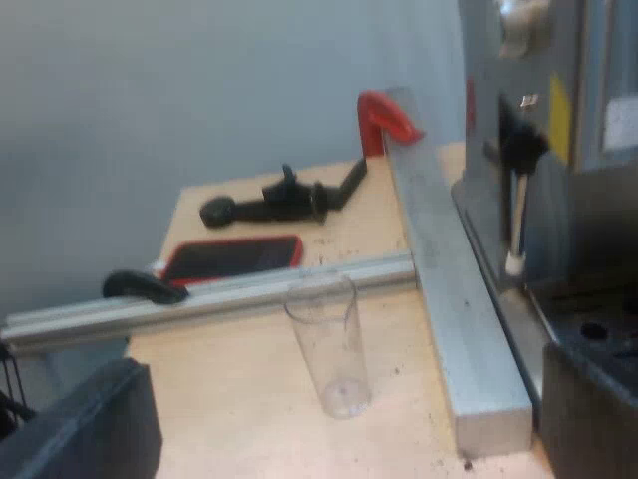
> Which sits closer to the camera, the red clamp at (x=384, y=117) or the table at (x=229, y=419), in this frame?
The table, it seems.
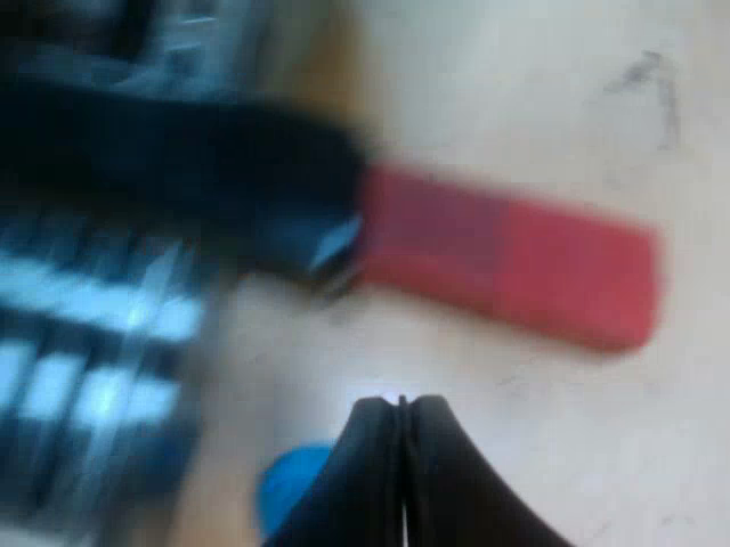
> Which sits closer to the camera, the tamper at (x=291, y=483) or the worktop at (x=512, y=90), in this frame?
The tamper, it seems.
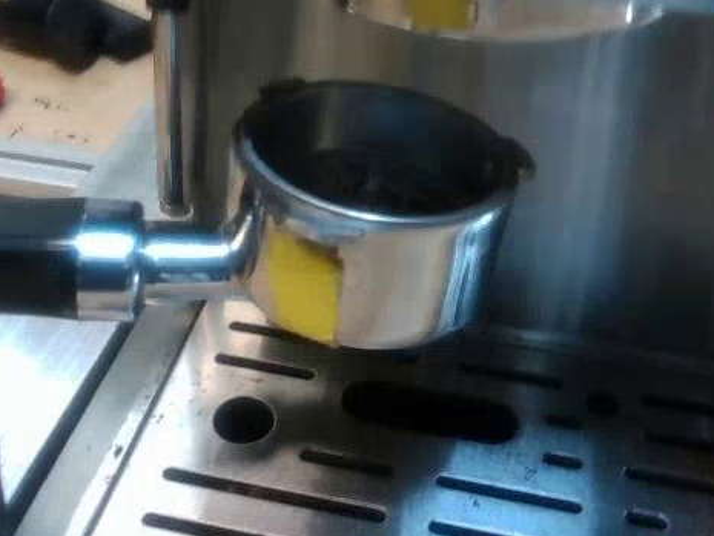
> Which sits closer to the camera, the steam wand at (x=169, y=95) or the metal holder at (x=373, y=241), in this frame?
The metal holder, it seems.
